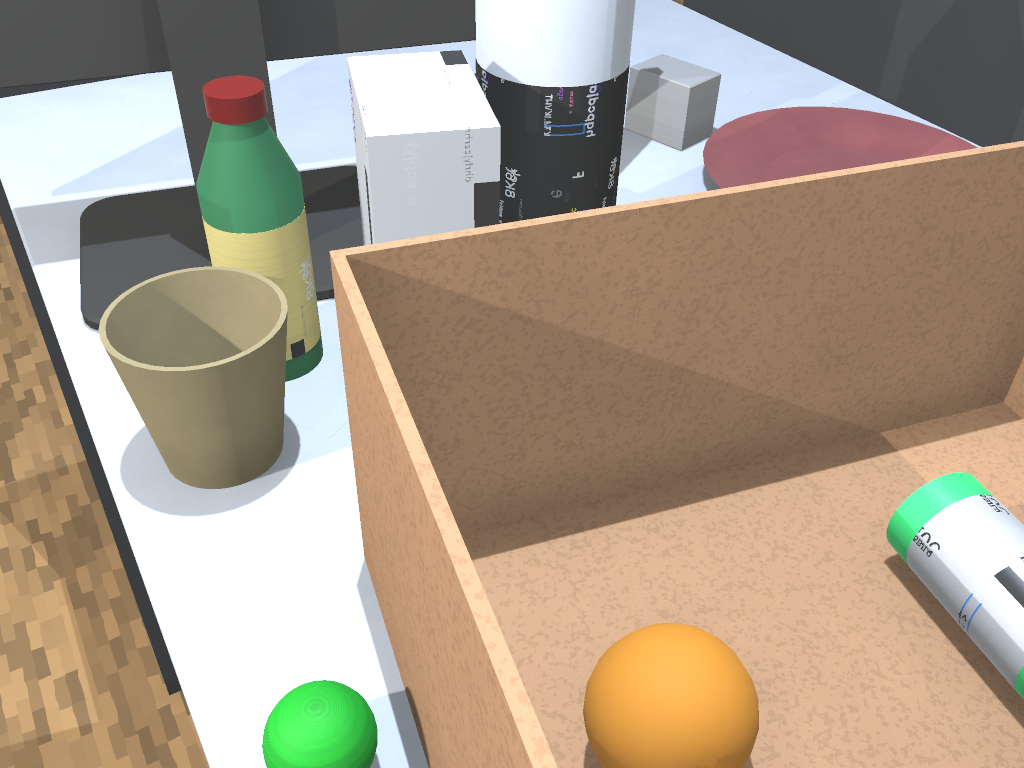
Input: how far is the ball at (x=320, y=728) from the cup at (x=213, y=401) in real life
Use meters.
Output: 0.170 m
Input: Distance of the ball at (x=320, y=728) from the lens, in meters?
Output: 0.348 m
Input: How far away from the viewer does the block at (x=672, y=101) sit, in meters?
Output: 0.799 m
